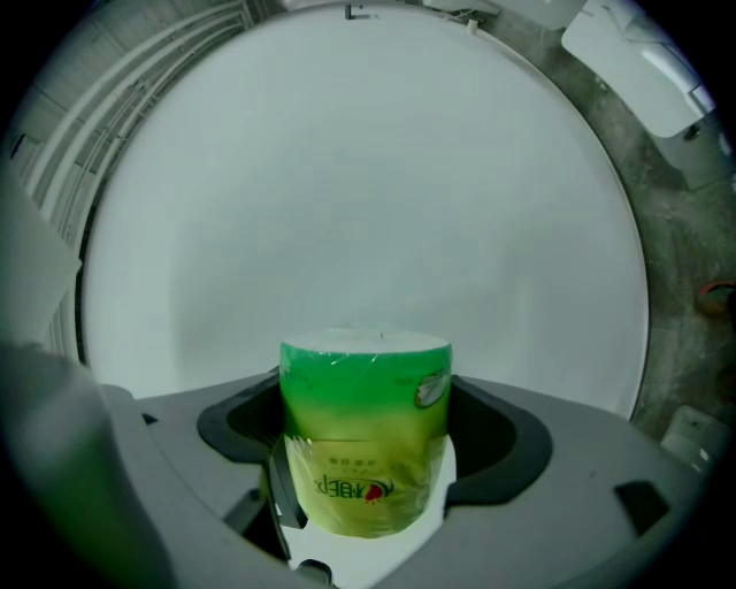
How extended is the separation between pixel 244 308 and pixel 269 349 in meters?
0.059

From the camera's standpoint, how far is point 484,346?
174 mm

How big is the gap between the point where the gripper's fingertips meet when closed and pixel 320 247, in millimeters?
137

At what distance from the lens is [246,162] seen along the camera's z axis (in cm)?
20.6

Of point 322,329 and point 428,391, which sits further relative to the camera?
point 322,329

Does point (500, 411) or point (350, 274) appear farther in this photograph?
point (350, 274)

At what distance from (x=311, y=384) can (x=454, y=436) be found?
0.232ft

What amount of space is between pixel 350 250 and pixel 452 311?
0.432ft

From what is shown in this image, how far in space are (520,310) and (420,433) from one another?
0.217 meters

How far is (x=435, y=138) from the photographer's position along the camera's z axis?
0.196 metres

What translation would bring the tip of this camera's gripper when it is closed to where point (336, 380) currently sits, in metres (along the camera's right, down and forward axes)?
(-0.003, -0.022, -0.052)

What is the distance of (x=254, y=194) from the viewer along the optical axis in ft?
0.652

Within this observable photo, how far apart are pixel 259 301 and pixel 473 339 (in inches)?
9.97

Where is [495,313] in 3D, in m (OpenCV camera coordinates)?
(0.153, 0.028, 0.176)

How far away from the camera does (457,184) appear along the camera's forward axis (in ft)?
0.621

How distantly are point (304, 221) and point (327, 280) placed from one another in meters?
0.078

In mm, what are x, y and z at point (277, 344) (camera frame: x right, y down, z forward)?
(-102, 63, 182)

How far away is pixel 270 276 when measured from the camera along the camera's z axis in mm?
189

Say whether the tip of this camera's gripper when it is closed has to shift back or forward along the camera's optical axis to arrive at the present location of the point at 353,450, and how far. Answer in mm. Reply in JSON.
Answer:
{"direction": "back", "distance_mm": 59}

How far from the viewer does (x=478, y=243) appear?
7.19 inches

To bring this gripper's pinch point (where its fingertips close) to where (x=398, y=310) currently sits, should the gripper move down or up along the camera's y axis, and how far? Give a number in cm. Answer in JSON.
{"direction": "up", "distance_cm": 3.1}

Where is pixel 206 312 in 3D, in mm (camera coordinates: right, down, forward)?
(-221, 31, 189)

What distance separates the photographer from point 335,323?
18.2cm

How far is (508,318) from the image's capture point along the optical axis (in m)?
0.175
